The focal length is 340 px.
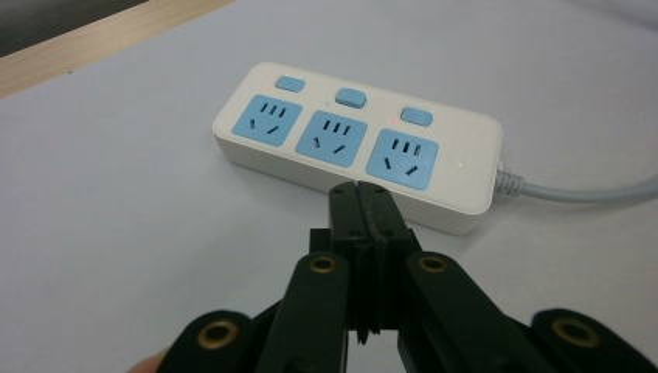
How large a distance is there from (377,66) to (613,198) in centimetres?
18.1

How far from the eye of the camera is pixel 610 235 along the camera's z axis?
0.19m

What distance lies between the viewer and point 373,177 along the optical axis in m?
0.18

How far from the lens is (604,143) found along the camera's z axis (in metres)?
0.23

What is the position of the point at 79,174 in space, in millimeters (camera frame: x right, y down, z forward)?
(-169, -8, 227)

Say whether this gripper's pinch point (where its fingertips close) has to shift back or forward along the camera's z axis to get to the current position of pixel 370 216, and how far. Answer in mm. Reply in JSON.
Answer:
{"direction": "back", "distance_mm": 22}

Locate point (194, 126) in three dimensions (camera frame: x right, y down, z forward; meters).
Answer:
(-0.098, -0.044, 0.245)

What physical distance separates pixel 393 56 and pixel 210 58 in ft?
0.50

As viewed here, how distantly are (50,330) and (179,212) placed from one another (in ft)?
0.29

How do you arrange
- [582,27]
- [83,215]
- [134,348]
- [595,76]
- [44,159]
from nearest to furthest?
1. [134,348]
2. [83,215]
3. [44,159]
4. [595,76]
5. [582,27]

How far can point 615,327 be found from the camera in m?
0.17

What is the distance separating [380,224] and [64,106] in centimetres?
28.9

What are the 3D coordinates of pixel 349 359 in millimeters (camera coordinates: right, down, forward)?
(10, 85, 166)

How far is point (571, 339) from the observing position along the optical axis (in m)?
0.06

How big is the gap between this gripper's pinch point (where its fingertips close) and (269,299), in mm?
96

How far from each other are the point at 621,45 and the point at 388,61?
0.632 feet

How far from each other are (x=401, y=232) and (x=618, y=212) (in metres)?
0.20

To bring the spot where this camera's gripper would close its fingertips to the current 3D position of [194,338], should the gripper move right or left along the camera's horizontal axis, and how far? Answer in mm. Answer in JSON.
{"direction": "left", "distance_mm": 32}

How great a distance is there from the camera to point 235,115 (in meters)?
0.21

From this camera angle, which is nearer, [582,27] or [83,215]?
[83,215]

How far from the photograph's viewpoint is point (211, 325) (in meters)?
0.06

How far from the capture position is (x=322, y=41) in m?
0.29

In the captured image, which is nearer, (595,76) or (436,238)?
(436,238)

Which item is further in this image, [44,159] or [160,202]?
[44,159]

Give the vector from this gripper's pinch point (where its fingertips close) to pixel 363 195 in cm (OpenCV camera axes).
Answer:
(0.2, -0.5, 0.1)

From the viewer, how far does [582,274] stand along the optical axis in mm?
183

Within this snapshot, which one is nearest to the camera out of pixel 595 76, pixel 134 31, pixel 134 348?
pixel 134 348
